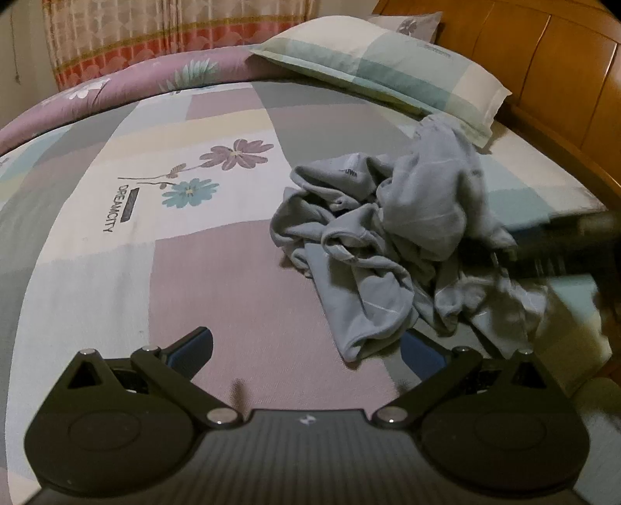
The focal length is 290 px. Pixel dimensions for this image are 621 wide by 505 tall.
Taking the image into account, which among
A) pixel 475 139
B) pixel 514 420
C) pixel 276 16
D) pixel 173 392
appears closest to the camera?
pixel 514 420

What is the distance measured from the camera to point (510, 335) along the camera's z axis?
0.179 metres

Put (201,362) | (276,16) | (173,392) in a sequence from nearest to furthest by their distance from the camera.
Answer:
1. (173,392)
2. (201,362)
3. (276,16)

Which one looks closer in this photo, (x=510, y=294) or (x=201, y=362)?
(x=201, y=362)

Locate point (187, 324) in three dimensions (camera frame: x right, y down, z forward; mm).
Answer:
(-93, 51, 210)

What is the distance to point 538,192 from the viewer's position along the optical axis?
0.382 metres

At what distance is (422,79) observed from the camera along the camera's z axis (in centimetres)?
49.4

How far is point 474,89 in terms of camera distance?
17.92 inches

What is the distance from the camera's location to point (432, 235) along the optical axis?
18.4 centimetres

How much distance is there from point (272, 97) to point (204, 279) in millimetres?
544

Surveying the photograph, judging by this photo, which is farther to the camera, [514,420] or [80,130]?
[80,130]

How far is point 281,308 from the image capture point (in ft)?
0.737

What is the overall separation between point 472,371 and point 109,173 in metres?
0.511

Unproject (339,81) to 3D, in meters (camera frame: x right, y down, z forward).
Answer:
(0.086, -0.460, 0.628)

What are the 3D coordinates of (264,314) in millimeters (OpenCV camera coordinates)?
(-32, 42, 221)

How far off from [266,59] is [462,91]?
0.573 meters

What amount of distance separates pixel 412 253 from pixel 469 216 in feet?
0.172

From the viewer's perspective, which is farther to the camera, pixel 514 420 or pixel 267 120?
pixel 267 120

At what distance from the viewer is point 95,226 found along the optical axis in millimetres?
285

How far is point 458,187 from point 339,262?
106 millimetres

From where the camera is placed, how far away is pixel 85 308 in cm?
20.9

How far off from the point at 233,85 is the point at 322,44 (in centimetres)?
28.7

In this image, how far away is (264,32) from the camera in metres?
1.739
